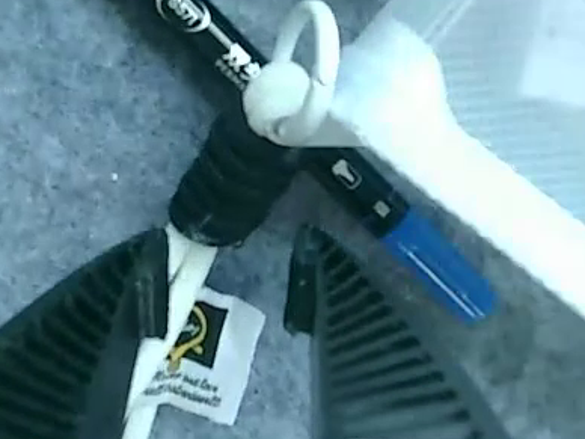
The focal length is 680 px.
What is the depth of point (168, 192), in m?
0.149
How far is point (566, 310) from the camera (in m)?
0.138
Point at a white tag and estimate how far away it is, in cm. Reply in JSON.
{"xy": [204, 377], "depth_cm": 15.0}
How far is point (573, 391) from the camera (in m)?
0.139
